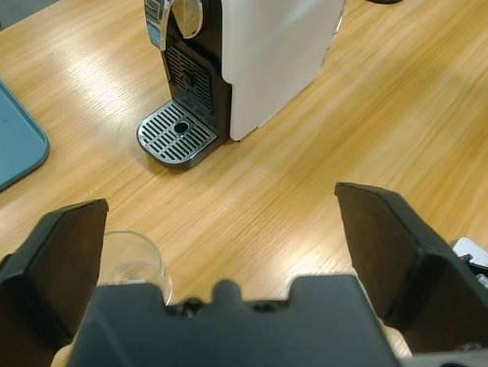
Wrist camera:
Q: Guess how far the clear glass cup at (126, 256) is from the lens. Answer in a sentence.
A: From where the picture was taken, the clear glass cup at (126, 256) is about 32.2 centimetres away.
